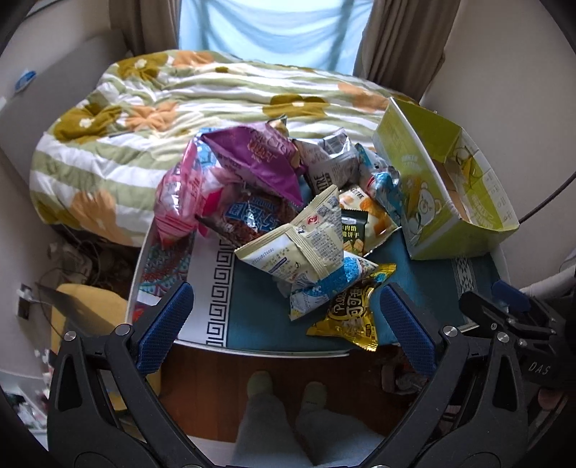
Check which of the surface at (x=284, y=187) and the surface at (x=297, y=53) is farther from the camera. Return JSON.
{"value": "surface at (x=297, y=53)"}
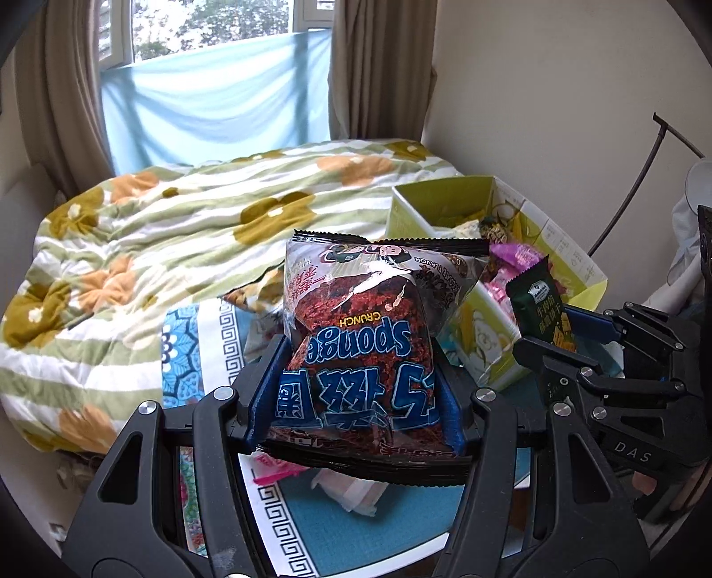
Check which of the surface at (x=159, y=274) and the surface at (x=352, y=355) is farther from the camera. Return JSON.
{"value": "surface at (x=159, y=274)"}
